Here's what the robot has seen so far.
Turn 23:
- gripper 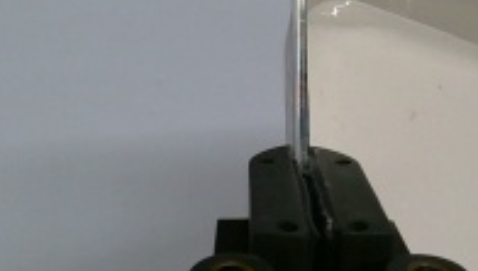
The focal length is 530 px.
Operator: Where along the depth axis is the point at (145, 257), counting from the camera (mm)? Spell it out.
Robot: Two hundred one millimetres
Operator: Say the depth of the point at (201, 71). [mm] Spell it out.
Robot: Two hundred eighty-six millimetres
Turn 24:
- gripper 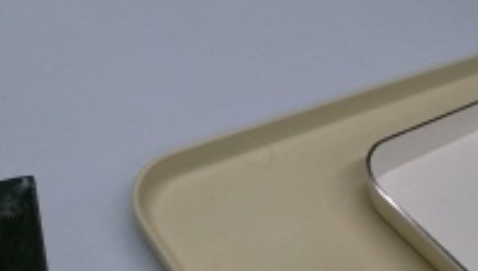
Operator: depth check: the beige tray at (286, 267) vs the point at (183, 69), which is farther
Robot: The point at (183, 69)
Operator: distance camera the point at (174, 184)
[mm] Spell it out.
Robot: Two hundred forty-eight millimetres
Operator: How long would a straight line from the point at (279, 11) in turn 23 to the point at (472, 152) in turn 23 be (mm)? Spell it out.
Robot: One hundred ninety-four millimetres
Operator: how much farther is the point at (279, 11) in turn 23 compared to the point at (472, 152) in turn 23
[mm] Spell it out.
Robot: One hundred sixty-four millimetres
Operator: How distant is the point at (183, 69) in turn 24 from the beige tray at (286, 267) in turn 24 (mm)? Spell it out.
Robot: One hundred fifty-three millimetres
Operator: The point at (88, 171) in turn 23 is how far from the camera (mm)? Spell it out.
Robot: Two hundred twenty millimetres
